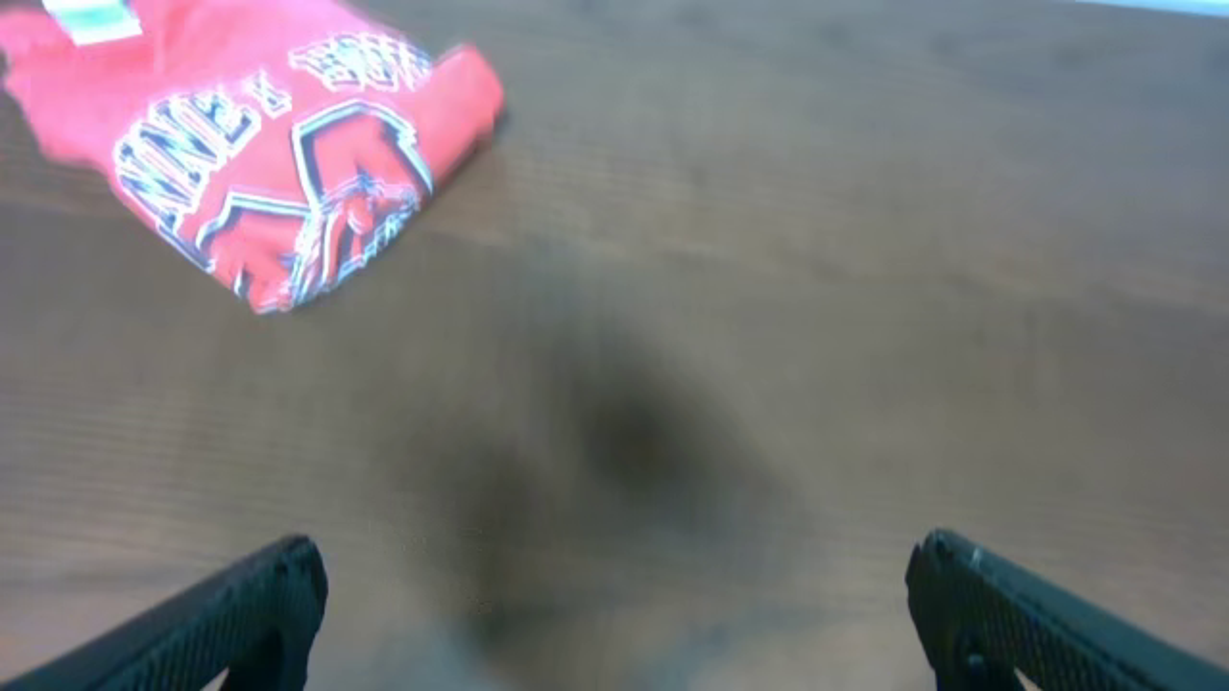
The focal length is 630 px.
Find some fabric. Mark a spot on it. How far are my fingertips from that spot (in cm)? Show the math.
Where the fingertips would meet: at (613, 567), depth ≈ 9.5 cm
Fabric: at (275, 127), depth ≈ 31.7 cm
Ahead = object depth - fingertip depth = 31.7 - 9.5 = 22.2 cm
Right of the fingertips ≈ -17.5 cm
Down from the fingertips ≈ -14.6 cm
Total distance = √(ahead² + right² + down²) = √(22.2² + (-17.5)² + (-14.6)²) = 31.8 cm
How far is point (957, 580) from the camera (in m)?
0.083
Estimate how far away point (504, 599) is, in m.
0.259
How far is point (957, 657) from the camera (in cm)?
8.4
